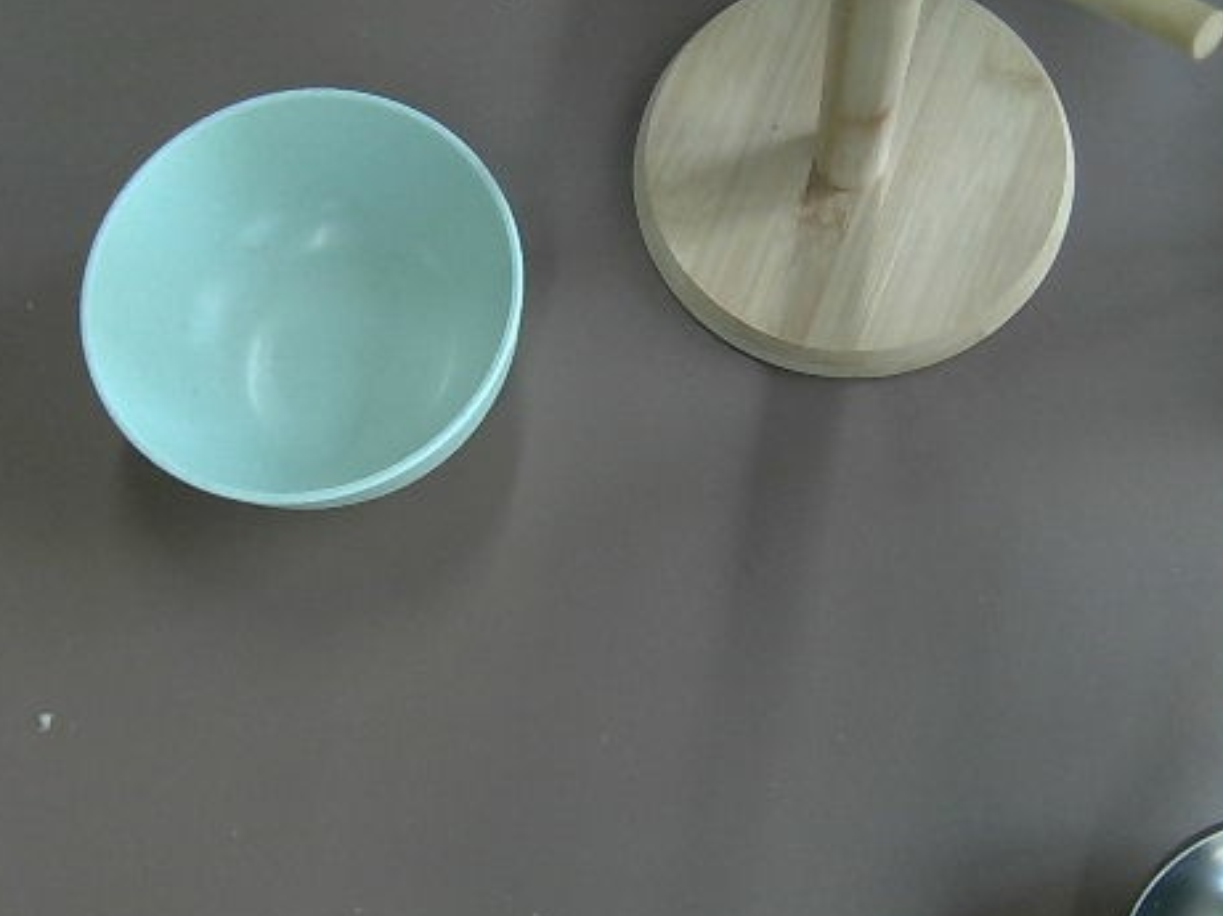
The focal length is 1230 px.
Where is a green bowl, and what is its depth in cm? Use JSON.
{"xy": [303, 277], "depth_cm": 41.6}
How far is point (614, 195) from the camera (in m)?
0.431
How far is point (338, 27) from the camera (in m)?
0.451
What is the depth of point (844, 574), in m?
0.398
